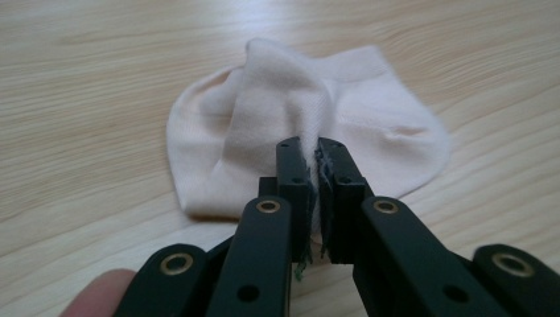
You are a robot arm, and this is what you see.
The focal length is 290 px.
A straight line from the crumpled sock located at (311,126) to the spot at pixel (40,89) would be 13.0 cm long.
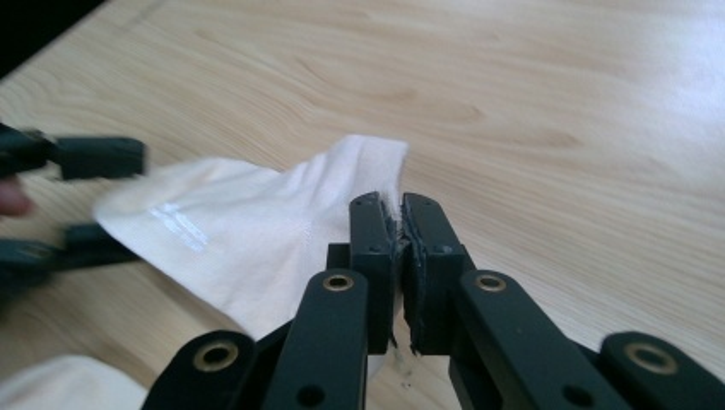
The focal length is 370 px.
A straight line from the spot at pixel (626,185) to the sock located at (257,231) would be 15.8 cm long.
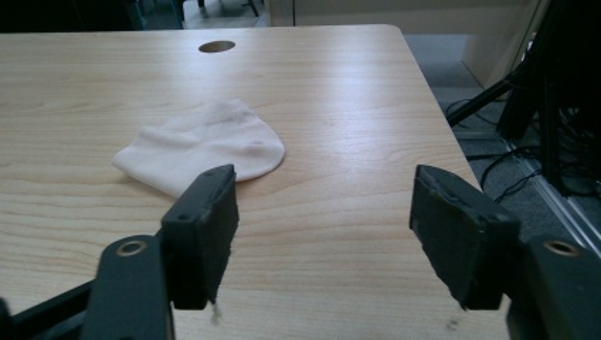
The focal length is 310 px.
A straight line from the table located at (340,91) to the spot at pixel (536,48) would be 114.7 cm long.
